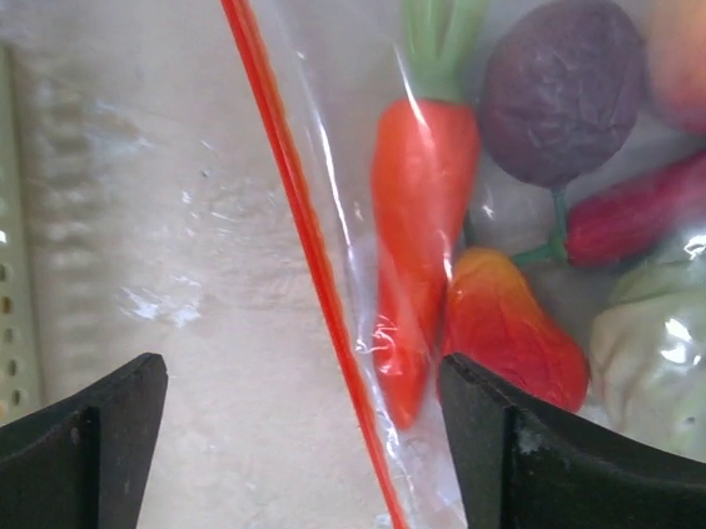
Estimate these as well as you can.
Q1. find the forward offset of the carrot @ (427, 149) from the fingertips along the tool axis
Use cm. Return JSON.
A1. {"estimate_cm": 8.8}

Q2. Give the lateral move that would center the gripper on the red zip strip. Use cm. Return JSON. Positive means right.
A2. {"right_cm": -0.7}

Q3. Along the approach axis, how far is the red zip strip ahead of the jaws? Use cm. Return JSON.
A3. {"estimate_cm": 12.4}

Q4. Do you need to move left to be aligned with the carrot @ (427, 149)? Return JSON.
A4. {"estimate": false}

